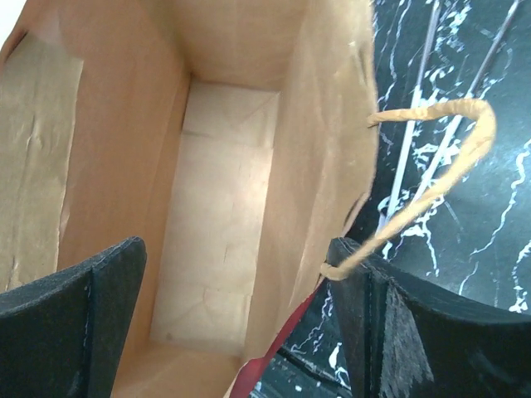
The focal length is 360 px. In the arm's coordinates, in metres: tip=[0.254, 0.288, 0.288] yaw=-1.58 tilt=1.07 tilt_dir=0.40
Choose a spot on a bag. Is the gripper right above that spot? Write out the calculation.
Bag: pixel (134, 128)
Going straight down, the gripper lands at: (396, 231)
Error right in the image ~ -0.135 m
Error up in the image ~ 0.080 m
Image right, in the arm's axes = (cos(yaw), sin(yaw)) = (cos(-1.58), sin(-1.58)) = (-0.009, -1.000)
Image up, in the arm's axes = (-sin(yaw), cos(yaw)) = (1.000, -0.009)
Move = error right * image right + error up * image up = -0.135 * (-0.009, -1.000) + 0.080 * (1.000, -0.009) = (0.081, 0.134) m
New position = tip + move = (0.254, 0.288) + (0.081, 0.134) = (0.335, 0.422) m
Distance to move = sqrt(0.081**2 + 0.134**2) = 0.157 m
Lined up (within 0.02 m)? 0.157 >= 0.02, so no
